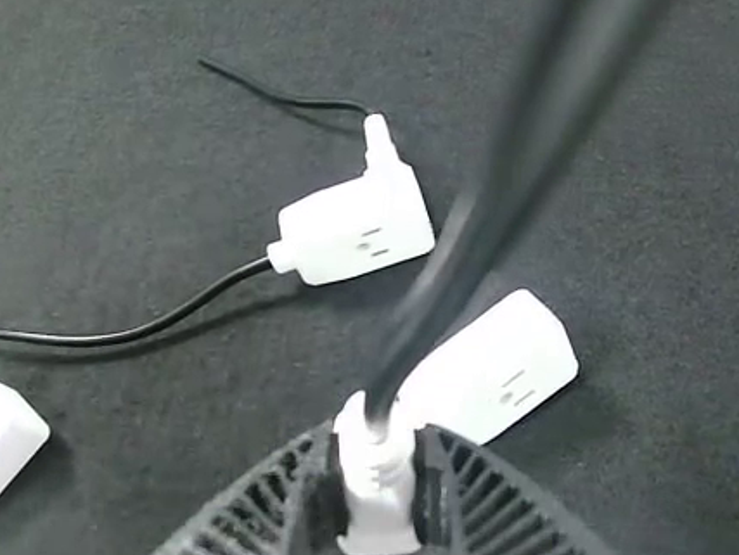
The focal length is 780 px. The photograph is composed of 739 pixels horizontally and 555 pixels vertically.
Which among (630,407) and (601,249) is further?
(601,249)

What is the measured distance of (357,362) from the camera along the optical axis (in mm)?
250

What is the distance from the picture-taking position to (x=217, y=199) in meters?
0.310

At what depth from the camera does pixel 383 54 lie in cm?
33.2

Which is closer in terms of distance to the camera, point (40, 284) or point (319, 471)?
point (319, 471)

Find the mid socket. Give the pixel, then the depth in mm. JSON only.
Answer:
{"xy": [485, 367], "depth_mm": 215}

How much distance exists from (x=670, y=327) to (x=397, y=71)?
0.158 metres

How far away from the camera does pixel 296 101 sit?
0.328m

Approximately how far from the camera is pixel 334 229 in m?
0.261

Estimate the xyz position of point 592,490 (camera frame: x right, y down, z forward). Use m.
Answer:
(0.060, 0.057, 0.206)

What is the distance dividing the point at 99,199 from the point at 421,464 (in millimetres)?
245

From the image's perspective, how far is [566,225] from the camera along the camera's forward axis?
258 mm

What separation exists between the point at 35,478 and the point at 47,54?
0.744ft

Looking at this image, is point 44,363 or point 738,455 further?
point 44,363

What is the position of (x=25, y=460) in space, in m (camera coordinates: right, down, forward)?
(-0.111, 0.060, 0.262)

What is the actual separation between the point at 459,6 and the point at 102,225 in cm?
17.1

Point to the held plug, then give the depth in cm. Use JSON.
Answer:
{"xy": [371, 497], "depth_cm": 12.1}

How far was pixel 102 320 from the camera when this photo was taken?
0.955ft

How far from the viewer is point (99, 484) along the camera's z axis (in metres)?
0.252
